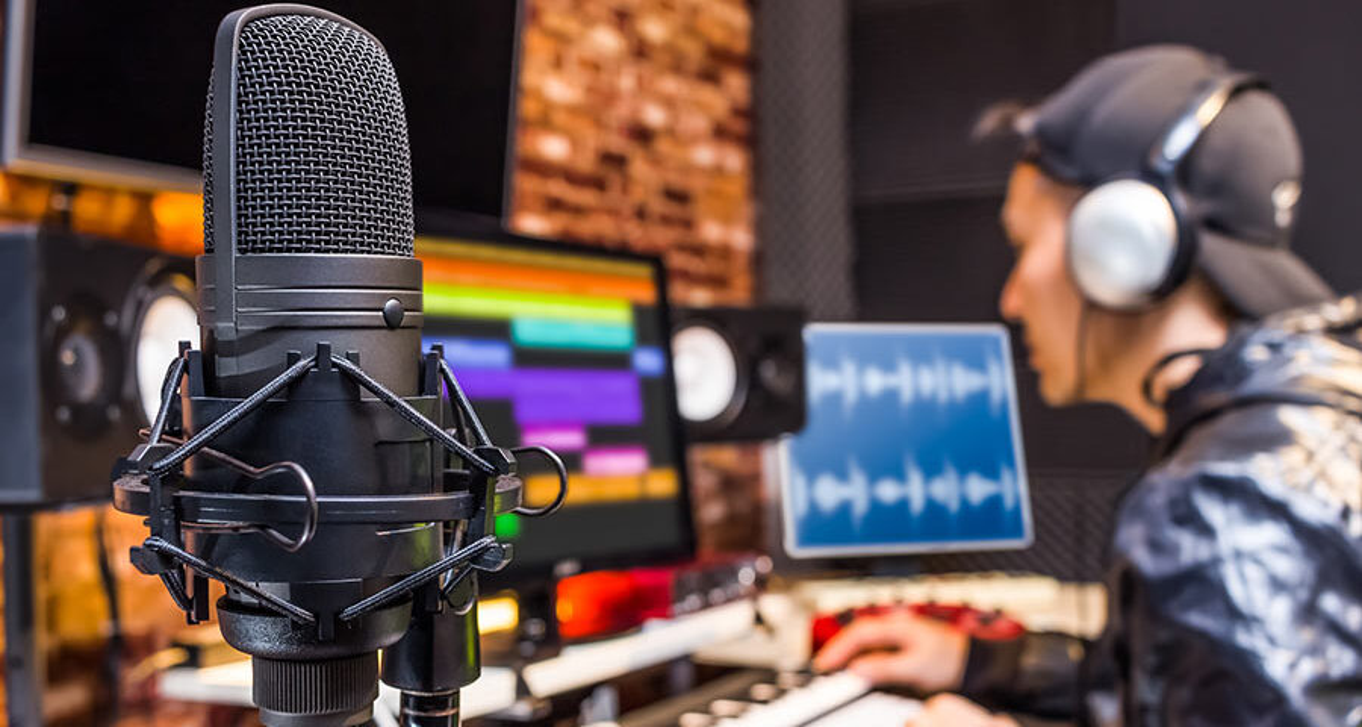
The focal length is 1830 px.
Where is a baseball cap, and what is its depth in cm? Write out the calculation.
Position in the image: (1208, 176)
Edge pixels: (1075, 76), (1332, 291)
Size in the image = √((1332 − 1075)² + (291 − 76)²) = 335 px
True size ≈ 24.4 cm
Distance from the camera = focal length × true size ÷ size in the image = 1830 × 24.4 ÷ 335 = 133.3 cm
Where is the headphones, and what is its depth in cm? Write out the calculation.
Position in the image: (1144, 214)
Edge pixels: (1093, 302), (1226, 74)
Size in the image = √((1226 − 1093)² + (302 − 74)²) = 264 px
True size ≈ 18.7 cm
Distance from the camera = focal length × true size ÷ size in the image = 1830 × 18.7 ÷ 264 = 129.6 cm
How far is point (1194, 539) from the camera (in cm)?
110.3
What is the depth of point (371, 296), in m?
0.710
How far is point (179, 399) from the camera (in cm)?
71.6
